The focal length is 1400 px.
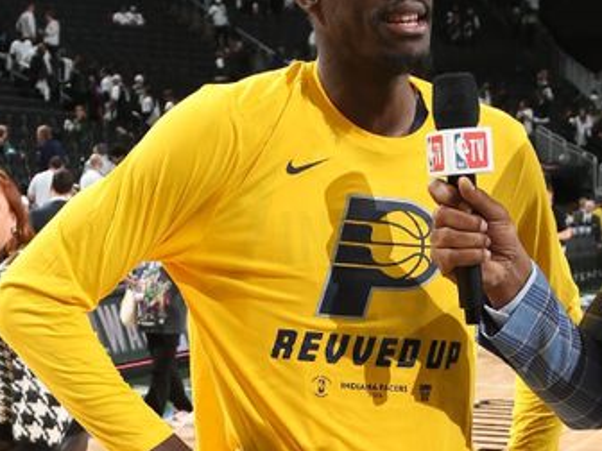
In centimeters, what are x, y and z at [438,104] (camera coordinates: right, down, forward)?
(19, -17, 195)

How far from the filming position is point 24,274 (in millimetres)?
2077

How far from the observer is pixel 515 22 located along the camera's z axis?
105 ft

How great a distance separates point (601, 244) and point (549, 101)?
9.10 meters

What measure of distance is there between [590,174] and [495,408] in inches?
571

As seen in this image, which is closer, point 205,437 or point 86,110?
point 205,437

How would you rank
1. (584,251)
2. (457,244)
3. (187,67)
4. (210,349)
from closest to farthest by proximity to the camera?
(457,244), (210,349), (584,251), (187,67)

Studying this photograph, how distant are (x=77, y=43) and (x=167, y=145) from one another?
23264 mm

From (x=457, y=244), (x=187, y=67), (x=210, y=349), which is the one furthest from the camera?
(x=187, y=67)

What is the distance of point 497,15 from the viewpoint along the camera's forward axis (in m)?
32.1

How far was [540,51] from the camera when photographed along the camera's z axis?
102 ft

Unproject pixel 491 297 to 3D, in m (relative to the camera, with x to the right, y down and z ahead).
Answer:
(0.26, 0.10, 1.93)

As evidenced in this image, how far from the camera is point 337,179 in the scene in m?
2.15

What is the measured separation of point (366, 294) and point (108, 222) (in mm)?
401

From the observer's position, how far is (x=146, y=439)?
2.07 metres

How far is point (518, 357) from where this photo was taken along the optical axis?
1.94 m

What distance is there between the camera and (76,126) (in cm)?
1930

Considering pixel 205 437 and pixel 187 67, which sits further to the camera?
pixel 187 67

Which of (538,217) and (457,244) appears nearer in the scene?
(457,244)

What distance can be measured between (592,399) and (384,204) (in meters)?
0.43

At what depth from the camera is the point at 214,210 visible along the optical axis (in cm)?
214

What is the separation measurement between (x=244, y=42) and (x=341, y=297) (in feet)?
84.0

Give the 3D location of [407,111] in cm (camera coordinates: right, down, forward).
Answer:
(17, -18, 226)
